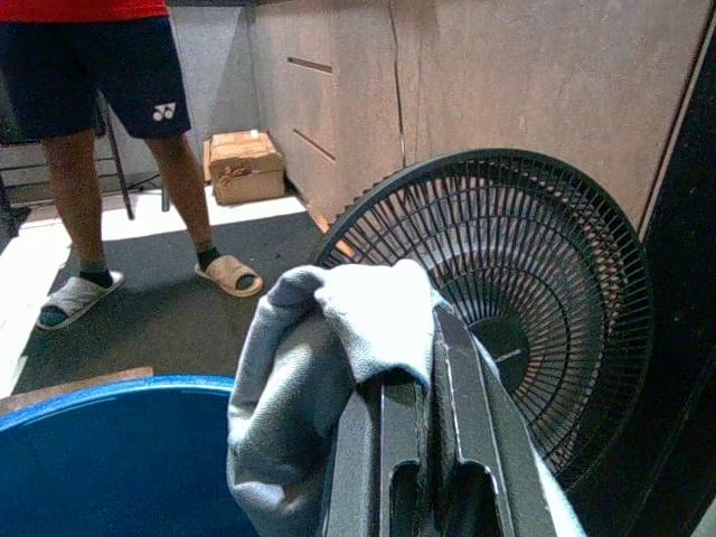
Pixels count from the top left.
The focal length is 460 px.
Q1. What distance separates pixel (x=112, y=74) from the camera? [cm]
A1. 101.8 centimetres.

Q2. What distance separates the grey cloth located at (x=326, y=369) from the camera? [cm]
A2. 9.2 centimetres.

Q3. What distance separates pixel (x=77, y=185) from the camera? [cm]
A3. 113.4 centimetres.

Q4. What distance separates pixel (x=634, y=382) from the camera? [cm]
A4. 43.7 centimetres.

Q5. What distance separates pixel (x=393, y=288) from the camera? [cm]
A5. 9.4 centimetres.

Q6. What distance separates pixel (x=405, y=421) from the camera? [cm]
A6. 7.0 centimetres.

